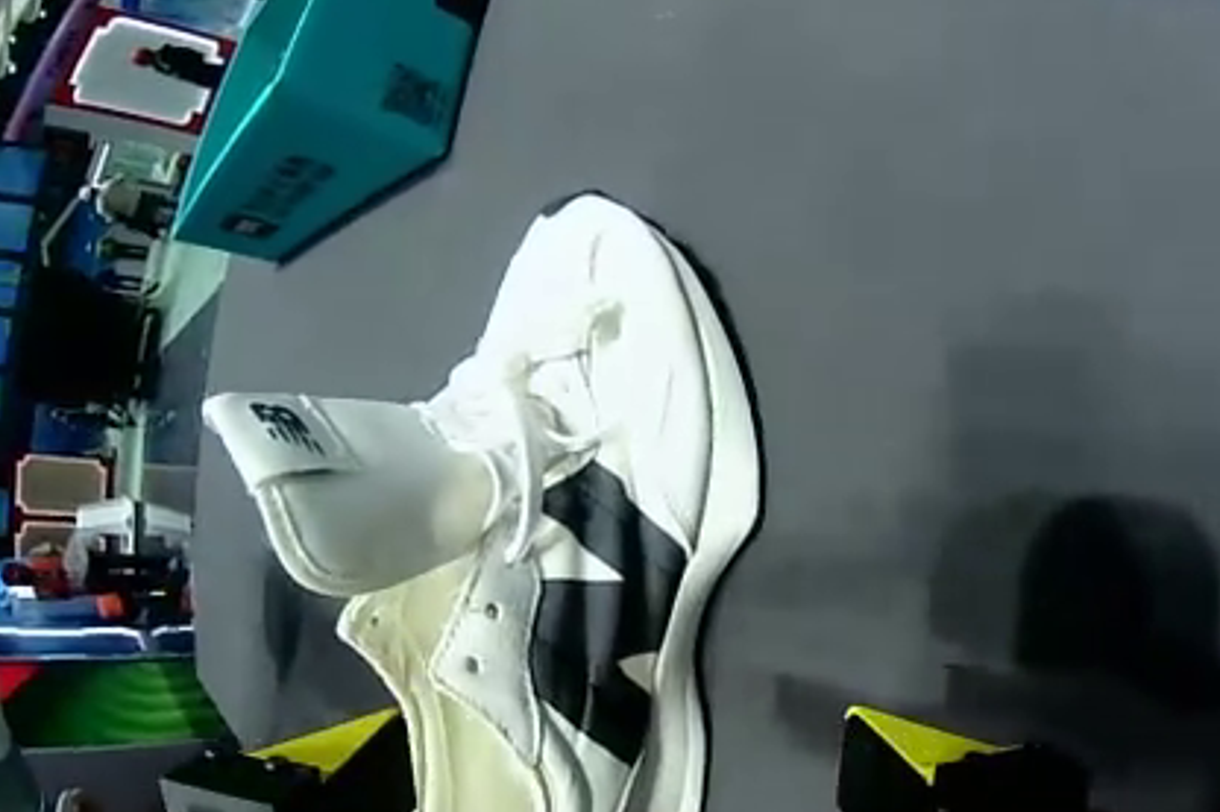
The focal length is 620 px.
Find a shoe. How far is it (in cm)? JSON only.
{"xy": [532, 529], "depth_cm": 18.3}
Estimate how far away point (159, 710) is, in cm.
336.1
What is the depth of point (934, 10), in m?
0.18
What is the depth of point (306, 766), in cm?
7.7
